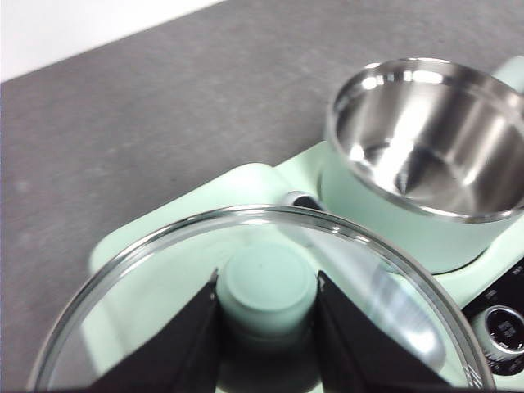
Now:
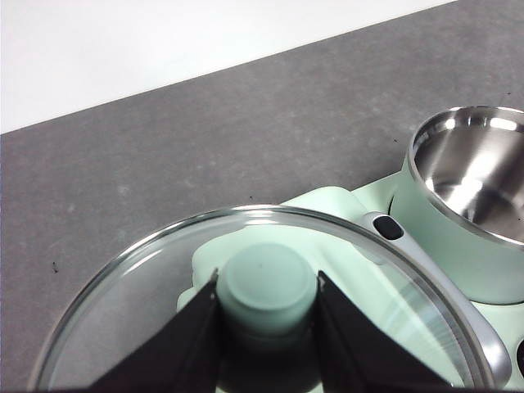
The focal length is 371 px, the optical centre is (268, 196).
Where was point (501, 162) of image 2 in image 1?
[431, 118]
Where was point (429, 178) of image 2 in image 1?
[356, 145]
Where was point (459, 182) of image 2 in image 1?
[389, 145]
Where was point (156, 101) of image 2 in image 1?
[56, 77]
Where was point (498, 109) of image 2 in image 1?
[419, 61]
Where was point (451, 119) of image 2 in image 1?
[370, 77]
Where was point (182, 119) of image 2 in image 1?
[89, 95]
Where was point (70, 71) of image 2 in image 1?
out of view
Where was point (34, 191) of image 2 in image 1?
out of view
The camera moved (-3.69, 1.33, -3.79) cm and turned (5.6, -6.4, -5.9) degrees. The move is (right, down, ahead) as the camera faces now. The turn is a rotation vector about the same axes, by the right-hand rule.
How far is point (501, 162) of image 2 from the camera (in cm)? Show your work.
Match in image 1: (431, 118)
Lens distortion: small
Without the rotation = (431, 118) rotated by (-5.6, 6.4, 5.9) degrees = (486, 172)
Parallax in x = 486 - 501 = -15 px
Pixels from centre = 486 - 268 = 218 px
Depth = (focal length × move right - pixels from centre × move ahead) / parallax = (371 × (-3.69) - 218 × (-3.79)) / (-15) = (-1368.99 - (-826.22)) / (-15) = -542.77 / (-15) = 36.2 cm
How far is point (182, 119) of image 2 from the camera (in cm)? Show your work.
Match in image 1: (89, 95)
Lens distortion: small
Without the rotation = (89, 95) rotated by (-5.6, 6.4, 5.9) degrees = (150, 122)
Parallax in x = 150 - 182 = -32 px
Pixels from centre = 150 - 268 = -118 px
Depth = (focal length × move right - pixels from centre × move ahead) / parallax = (371 × (-3.69) - (-118) × (-3.79)) / (-32) = (-1368.99 - 447.22) / (-32) = -1816.21 / (-32) = 56.8 cm
